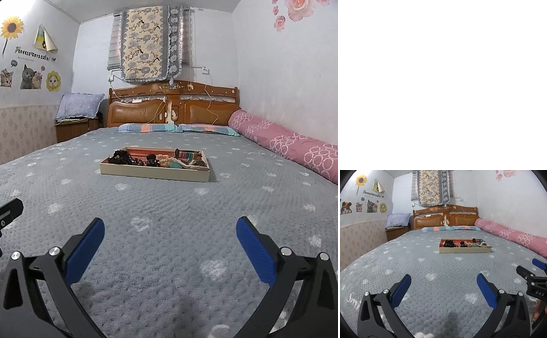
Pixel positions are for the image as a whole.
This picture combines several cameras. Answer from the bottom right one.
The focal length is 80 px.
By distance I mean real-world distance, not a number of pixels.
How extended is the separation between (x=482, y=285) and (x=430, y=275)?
0.708 ft

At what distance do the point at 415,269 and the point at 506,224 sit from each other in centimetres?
145.3

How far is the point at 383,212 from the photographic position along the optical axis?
1442mm

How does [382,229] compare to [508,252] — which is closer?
[508,252]

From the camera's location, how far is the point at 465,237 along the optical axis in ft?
3.013

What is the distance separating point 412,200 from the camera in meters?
1.782

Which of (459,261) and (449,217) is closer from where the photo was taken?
(459,261)

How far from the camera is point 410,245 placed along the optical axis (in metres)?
0.654

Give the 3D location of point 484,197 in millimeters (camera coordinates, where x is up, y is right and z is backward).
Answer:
(1324, 1003, -1416)

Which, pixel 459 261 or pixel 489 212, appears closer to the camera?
pixel 459 261

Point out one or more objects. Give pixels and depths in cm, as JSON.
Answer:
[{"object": "grey bedspread", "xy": [417, 268], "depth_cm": 31.8}, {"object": "pink rolled quilt", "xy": [508, 233], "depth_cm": 78.7}, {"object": "nightstand", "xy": [396, 232], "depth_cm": 168.8}, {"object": "shallow cream tray", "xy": [464, 250], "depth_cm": 45.1}]

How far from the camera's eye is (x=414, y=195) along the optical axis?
170.5 centimetres

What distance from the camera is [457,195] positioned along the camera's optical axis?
1.790m

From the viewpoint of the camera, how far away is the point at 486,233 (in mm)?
1299

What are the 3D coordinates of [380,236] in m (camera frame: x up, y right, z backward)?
(0.393, -1.507, -1.463)

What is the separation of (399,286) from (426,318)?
0.111m

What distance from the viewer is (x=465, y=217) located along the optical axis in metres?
1.886

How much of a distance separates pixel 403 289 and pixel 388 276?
24.0cm
